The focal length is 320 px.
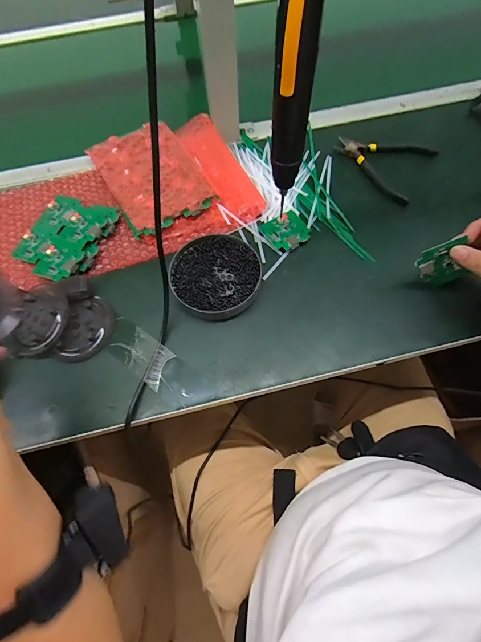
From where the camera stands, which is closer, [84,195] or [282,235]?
[282,235]

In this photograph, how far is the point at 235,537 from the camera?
0.435 m

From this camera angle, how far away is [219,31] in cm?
40.4

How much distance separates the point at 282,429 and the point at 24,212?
2.804 ft

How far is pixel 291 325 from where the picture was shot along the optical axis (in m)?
0.401

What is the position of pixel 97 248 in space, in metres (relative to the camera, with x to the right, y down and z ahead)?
(-0.193, -0.097, 0.436)

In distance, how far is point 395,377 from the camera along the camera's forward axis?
0.535 m

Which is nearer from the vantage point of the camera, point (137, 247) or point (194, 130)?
point (137, 247)

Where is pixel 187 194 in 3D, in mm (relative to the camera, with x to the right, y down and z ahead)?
(-74, -175, 449)

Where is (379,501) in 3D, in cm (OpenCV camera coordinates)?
(13.6, 17.7, 31.7)

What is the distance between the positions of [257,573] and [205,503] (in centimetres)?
11.9

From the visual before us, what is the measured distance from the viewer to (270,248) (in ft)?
1.432

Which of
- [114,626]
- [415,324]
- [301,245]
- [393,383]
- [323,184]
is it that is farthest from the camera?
[393,383]

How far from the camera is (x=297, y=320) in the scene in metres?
0.404

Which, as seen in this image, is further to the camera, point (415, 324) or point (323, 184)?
point (323, 184)

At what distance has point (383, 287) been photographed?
41.1 centimetres

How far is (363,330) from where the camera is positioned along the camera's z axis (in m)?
0.387

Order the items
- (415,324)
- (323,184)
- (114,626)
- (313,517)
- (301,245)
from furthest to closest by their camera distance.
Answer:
(323,184)
(301,245)
(415,324)
(313,517)
(114,626)

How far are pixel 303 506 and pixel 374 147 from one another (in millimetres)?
516

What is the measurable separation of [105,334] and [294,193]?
325 mm

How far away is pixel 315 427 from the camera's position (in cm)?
99.9

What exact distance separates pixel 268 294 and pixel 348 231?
0.476 ft

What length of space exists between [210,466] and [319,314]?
10.99 inches
